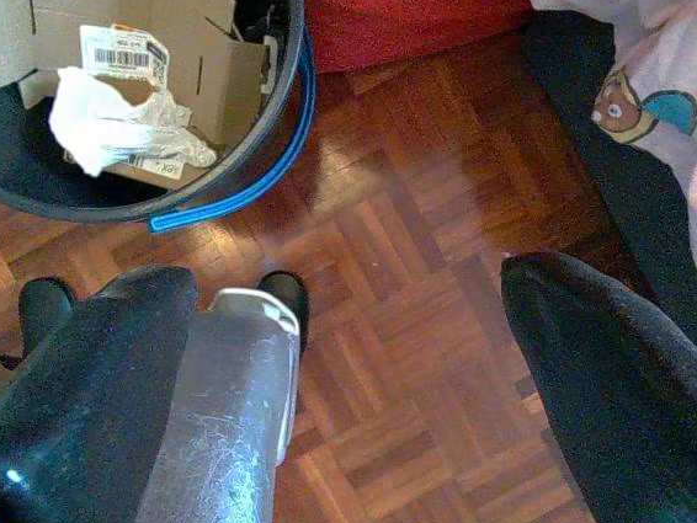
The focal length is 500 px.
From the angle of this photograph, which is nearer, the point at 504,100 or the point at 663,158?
the point at 663,158

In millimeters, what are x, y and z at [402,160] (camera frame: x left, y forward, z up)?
(-68, 631, 128)

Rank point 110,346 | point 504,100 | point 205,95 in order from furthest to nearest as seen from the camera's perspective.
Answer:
1. point 504,100
2. point 205,95
3. point 110,346

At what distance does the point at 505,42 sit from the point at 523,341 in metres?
0.615

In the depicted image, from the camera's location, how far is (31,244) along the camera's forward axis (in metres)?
0.639

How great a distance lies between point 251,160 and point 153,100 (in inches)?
6.48

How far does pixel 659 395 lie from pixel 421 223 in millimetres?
581

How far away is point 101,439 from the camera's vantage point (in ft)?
0.206

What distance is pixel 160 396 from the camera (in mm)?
86

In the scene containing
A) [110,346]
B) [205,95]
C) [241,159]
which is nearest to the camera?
[110,346]

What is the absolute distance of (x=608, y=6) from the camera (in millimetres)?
396

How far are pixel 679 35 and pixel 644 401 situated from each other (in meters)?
0.367

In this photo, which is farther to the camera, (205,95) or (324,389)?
(324,389)

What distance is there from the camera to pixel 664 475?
0.062 m

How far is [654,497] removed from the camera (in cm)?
6.4

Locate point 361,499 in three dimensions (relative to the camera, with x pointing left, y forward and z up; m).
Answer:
(-0.017, 0.660, -0.311)

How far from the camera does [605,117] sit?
42.4 cm

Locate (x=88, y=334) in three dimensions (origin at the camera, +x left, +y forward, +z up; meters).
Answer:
(0.035, 0.066, -0.010)

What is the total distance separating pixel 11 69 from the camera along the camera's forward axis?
436 millimetres

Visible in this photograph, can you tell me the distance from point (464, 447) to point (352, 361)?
0.184 m

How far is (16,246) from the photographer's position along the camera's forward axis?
25.18 inches

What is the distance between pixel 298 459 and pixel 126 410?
63.5cm

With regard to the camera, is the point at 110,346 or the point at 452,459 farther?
the point at 452,459
